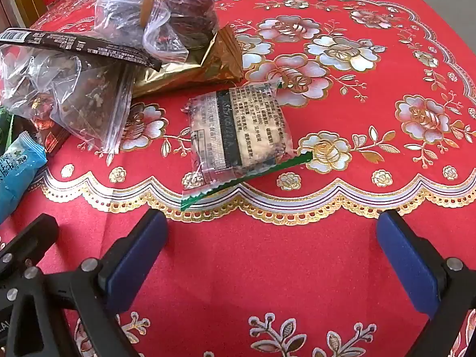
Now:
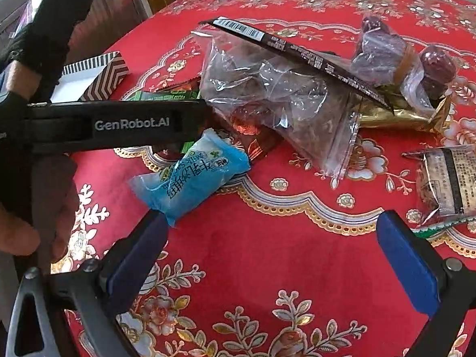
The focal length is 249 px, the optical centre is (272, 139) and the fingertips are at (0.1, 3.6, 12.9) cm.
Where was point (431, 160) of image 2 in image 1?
[199, 108]
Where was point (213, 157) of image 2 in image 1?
[16, 156]
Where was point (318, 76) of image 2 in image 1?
[78, 55]
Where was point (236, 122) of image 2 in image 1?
[37, 121]
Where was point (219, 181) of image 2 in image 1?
[26, 178]
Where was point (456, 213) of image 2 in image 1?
[228, 167]
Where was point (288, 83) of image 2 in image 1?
[49, 72]
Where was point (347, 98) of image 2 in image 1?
[120, 68]
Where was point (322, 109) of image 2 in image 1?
[80, 86]
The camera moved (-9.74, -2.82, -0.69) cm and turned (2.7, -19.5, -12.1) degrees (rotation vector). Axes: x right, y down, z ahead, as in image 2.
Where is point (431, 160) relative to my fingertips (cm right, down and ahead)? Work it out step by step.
Same point in image 1: (199, 108)
Lens distortion: too large to triangulate
Depth by eye ≈ 14.1 cm
Right of the camera ≈ 10.6 cm
Down from the camera ≈ 1.5 cm
From the fingertips = (right, down, depth) − fingertips = (10.6, 1.5, 14.1) − (0.1, 3.6, 12.9) = (10.5, -2.1, 1.2) cm
Between the fingers? no
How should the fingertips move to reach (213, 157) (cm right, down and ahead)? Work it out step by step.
Same point in image 1: (16, 156)
Lens distortion: too large to triangulate
Depth by eye ≈ 16.8 cm
Right of the camera = (x − centre x) × depth / focal length = (213 − 272) × 16.8 / 249 = -4.0 cm
Down from the camera = (y − centre y) × depth / focal length = (157 − 139) × 16.8 / 249 = 1.2 cm
From the fingertips = (right, down, depth) − fingertips = (-4.0, 1.2, 16.8) − (0.1, 3.6, 12.9) = (-4.1, -2.4, 3.9) cm
Between the fingers? no
